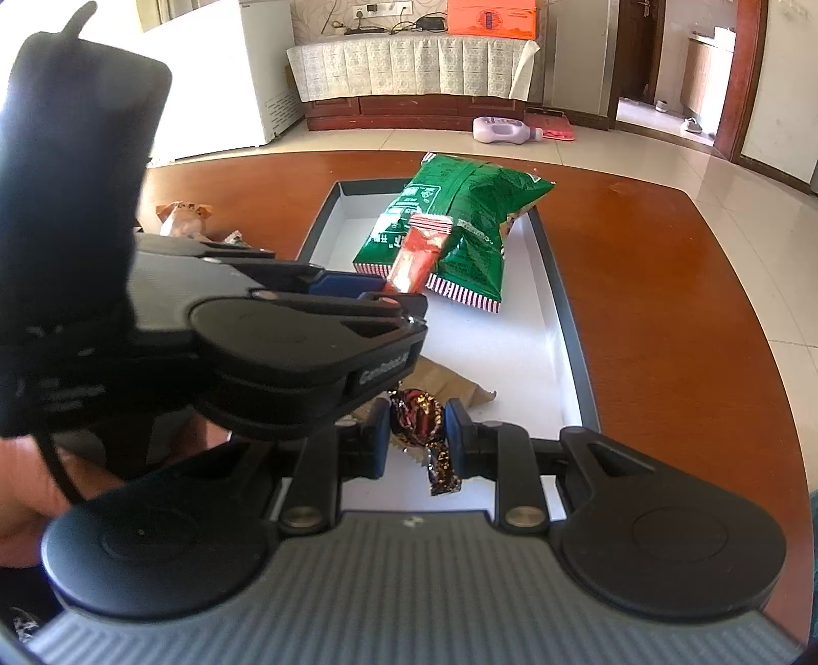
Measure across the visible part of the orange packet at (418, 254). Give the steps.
True size ≈ 2.2 cm
Edge pixels: (400, 247), (436, 261)
Apparent size = √((436 − 400)² + (261 − 247)²) = 39 px
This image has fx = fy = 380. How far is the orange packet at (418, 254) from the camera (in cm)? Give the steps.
Distance = focal length × true size / apparent size = 380 × 2.2 / 39 = 21.4 cm
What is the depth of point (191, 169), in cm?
51.2
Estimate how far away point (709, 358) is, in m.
0.22
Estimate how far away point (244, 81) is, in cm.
146.6
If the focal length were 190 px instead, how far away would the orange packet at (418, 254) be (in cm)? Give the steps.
Distance = focal length × true size / apparent size = 190 × 2.2 / 39 = 10.7 cm
